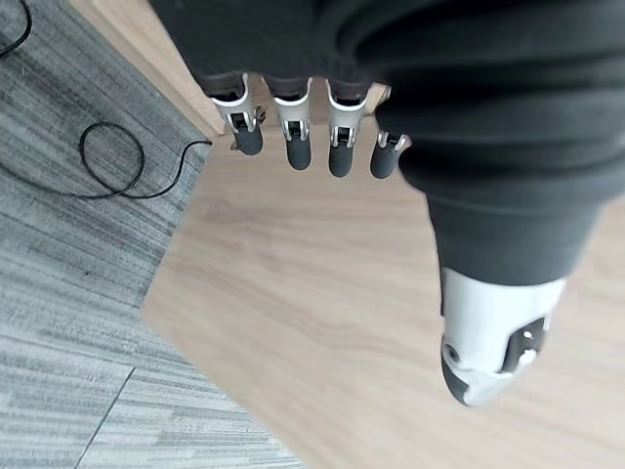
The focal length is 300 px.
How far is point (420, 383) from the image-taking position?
300mm

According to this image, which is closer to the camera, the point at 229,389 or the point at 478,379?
the point at 478,379

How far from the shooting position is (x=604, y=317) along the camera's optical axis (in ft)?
0.793

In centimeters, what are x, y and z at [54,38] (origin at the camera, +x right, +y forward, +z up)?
(-44.3, 51.1, 35.5)

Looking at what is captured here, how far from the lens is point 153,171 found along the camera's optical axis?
2.202 ft

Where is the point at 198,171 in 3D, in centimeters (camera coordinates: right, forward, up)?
(-28.8, 73.9, 19.0)

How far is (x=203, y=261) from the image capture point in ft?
1.841

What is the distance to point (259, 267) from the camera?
473mm

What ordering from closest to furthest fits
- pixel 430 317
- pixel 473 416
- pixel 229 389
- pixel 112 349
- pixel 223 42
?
pixel 223 42 → pixel 473 416 → pixel 430 317 → pixel 229 389 → pixel 112 349

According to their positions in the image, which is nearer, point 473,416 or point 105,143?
point 473,416

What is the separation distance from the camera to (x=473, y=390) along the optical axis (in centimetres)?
9.1

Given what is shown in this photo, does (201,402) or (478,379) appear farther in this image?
(201,402)

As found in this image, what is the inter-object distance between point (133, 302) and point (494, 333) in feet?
2.532

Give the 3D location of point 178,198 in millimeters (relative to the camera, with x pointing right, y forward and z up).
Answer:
(-329, 721, 121)

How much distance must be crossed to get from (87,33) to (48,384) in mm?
656

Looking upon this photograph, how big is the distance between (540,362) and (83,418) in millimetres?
840

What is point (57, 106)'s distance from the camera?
1.746 feet

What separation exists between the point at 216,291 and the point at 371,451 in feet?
1.092

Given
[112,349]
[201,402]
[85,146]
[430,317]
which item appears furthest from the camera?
[201,402]

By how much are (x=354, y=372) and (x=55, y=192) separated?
60.2 cm

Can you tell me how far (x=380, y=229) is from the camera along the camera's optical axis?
0.372 metres

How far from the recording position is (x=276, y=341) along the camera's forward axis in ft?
1.350

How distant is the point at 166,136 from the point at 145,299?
0.355m
